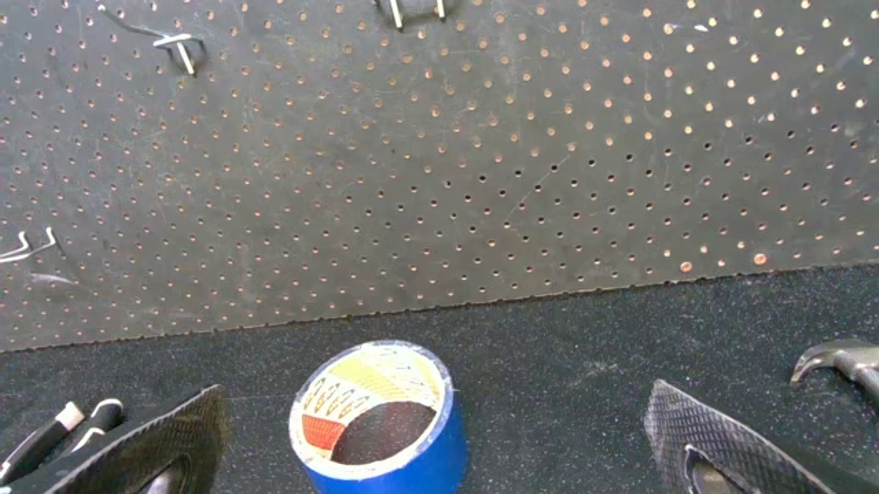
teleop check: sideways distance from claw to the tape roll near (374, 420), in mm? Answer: Seen from the wrist camera, the tape roll near (374, 420) is offset from the fingertips by 43 mm left.
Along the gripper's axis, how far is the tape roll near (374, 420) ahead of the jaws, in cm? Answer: In the pointing direction, the distance still to close between the jaws and the tape roll near (374, 420) is 12.7 cm.
